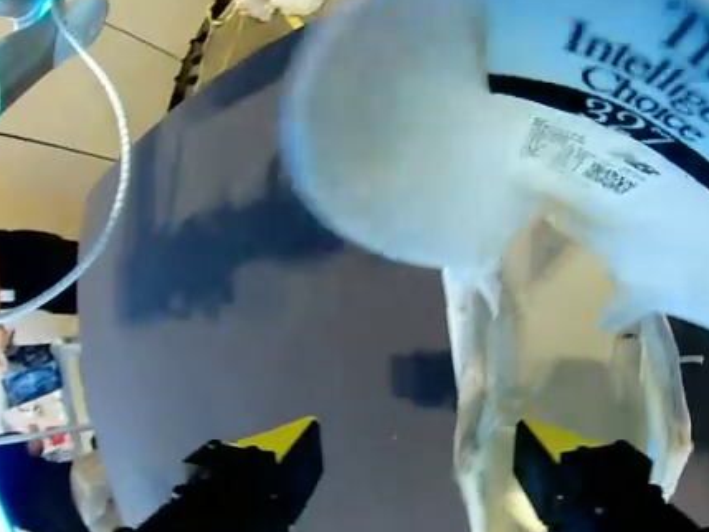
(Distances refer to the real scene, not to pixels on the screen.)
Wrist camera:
Measured point to point, the point at x=544, y=237 and the point at x=628, y=332 are 6.9 centimetres apart.
The point at x=506, y=415 sits 14.1 centimetres from the camera.
The vector from the point at x=564, y=466 to the point at x=514, y=354 has a length of 9.2 centimetres.
The point at x=154, y=101 lies at roughly 179.6 centimetres from the camera.
